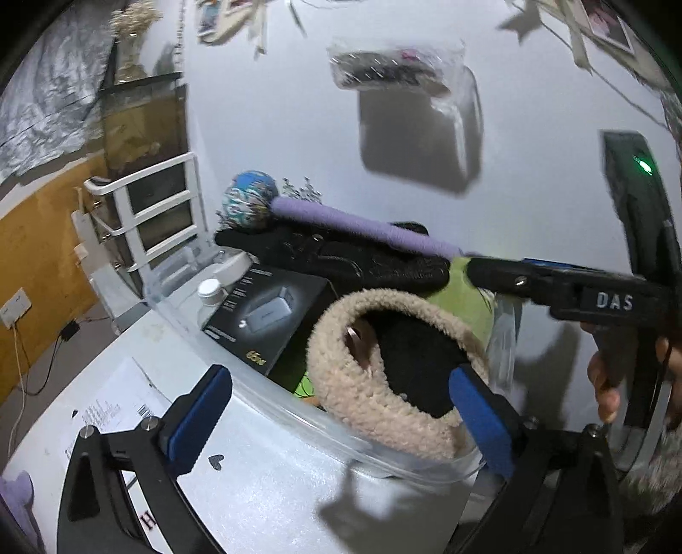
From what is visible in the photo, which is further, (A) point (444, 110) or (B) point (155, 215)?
(B) point (155, 215)

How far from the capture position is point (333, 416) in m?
0.15

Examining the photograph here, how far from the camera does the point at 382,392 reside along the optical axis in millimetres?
138

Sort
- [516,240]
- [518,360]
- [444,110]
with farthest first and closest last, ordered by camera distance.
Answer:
[518,360]
[516,240]
[444,110]

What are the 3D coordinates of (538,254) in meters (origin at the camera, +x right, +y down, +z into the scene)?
(0.240, -0.046, 0.245)

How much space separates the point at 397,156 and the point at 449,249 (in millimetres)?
127

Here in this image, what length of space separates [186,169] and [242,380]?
511 millimetres

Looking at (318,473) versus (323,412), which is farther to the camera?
(318,473)

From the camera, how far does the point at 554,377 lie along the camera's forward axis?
0.30 m

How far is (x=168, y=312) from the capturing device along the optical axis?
0.21 meters

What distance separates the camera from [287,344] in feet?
0.64

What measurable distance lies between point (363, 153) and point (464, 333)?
0.805 feet

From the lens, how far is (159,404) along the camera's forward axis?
1.048ft

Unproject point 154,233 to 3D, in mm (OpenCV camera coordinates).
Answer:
(-401, -129, 458)

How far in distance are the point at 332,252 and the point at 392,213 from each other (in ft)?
0.34

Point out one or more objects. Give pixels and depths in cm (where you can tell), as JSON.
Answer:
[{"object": "beige fleecy earmuff band", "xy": [362, 396]}, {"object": "black charger box", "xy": [273, 311], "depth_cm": 21.6}, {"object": "patterned ball", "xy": [249, 200], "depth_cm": 26.8}, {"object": "white rack", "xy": [149, 213], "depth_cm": 41.8}, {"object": "purple rope", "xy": [362, 224]}, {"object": "printed sheet", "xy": [107, 409]}]

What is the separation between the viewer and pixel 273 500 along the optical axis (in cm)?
24.8

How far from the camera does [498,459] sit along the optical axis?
0.06 metres
